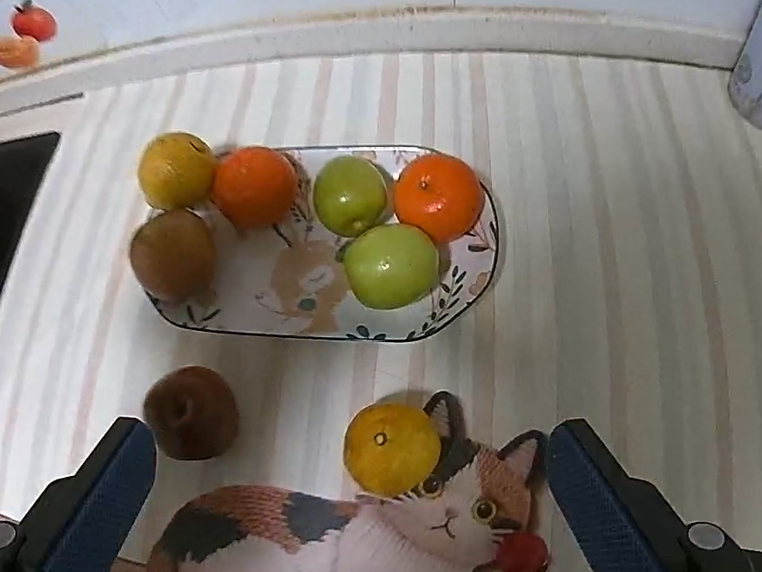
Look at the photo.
If a wiper moved leftward across the whole photo, which would it pass later, the yellow fruit located at column 393, row 441 or the reddish fruit located at column 523, row 554?
The yellow fruit
Someone behind the camera has a finger on the yellow fruit located at column 393, row 441. Should I tell them to slide it right or left to reach the reddish fruit located at column 523, row 554?
Right
